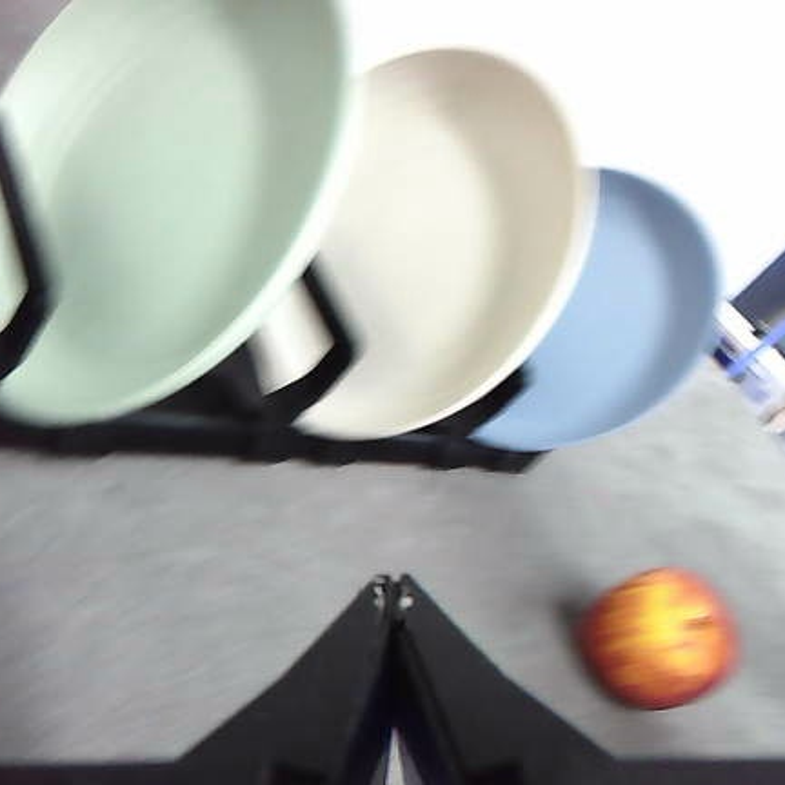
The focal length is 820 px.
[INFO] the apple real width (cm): 8.0
